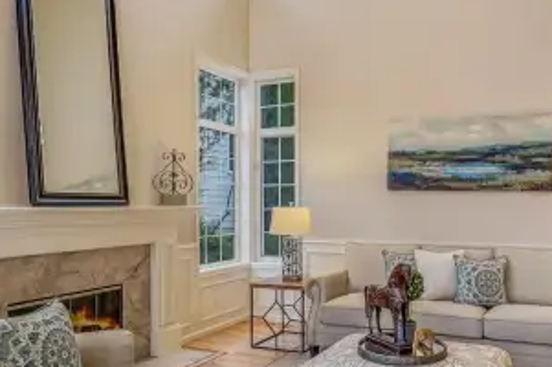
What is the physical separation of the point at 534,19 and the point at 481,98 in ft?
2.60

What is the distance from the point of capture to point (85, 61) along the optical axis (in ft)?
13.3

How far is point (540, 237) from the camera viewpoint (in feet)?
14.4

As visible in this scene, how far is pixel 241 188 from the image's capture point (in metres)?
5.88

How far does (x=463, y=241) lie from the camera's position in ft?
15.4

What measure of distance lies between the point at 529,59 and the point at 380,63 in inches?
53.1

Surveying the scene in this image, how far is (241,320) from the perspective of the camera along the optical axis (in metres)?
5.62

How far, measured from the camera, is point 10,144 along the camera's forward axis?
361 centimetres

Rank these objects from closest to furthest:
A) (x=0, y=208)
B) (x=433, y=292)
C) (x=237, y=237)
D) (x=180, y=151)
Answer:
(x=0, y=208) → (x=433, y=292) → (x=180, y=151) → (x=237, y=237)

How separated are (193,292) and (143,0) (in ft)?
8.28

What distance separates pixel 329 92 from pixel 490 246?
7.12 feet

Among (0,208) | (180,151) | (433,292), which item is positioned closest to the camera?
(0,208)

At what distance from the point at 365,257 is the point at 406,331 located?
82.0 inches

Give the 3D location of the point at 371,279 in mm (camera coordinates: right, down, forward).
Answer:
(843, 841, 4595)

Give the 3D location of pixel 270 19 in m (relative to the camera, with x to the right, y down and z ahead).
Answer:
(-0.02, -1.70, 5.76)

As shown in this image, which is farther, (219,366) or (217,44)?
(217,44)

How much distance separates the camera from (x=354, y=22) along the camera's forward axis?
17.4 ft

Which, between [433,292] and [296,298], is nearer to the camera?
[433,292]

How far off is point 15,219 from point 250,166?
2834 millimetres

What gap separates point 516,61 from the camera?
4.55m

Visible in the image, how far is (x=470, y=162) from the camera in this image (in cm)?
466

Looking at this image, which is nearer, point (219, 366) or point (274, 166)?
point (219, 366)

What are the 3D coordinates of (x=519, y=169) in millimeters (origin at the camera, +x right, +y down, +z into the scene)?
(2119, -117, 4460)
